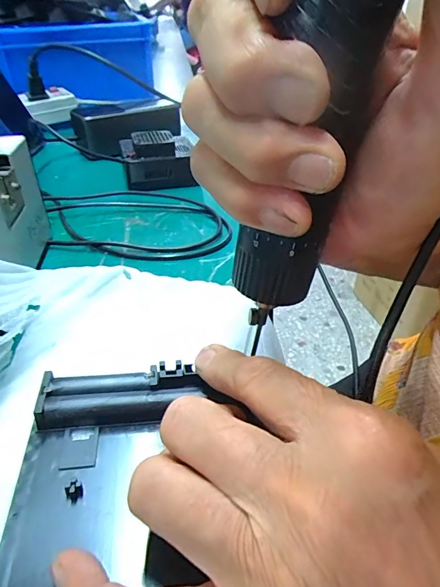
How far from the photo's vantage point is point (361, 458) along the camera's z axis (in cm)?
10.7

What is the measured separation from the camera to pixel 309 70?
109 millimetres

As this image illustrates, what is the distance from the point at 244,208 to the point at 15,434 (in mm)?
158

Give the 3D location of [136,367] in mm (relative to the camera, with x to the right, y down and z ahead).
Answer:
(-49, 43, 236)

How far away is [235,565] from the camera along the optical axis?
10.9 cm

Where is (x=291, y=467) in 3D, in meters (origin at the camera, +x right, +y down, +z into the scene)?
(0.020, 0.049, 0.114)

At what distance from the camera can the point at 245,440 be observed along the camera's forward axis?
12.3 cm

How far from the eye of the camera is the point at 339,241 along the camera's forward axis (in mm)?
161

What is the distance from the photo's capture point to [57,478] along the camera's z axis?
0.535 feet

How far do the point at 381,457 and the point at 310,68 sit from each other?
0.346 feet

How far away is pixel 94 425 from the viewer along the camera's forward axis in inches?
7.19

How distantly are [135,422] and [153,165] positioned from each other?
284mm

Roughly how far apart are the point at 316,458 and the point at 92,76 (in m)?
0.598

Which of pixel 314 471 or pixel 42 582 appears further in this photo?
pixel 42 582

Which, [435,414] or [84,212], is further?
[84,212]

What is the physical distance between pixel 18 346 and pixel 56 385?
0.039 metres

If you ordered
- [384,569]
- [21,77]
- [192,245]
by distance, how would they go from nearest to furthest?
[384,569]
[192,245]
[21,77]

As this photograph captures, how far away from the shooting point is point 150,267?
0.306 meters

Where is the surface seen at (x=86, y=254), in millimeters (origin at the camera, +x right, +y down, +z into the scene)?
(-105, -30, 316)

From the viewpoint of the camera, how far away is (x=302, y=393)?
0.133 m

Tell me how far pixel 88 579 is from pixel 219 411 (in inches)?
2.51

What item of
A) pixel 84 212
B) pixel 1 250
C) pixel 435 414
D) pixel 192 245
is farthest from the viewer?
pixel 84 212
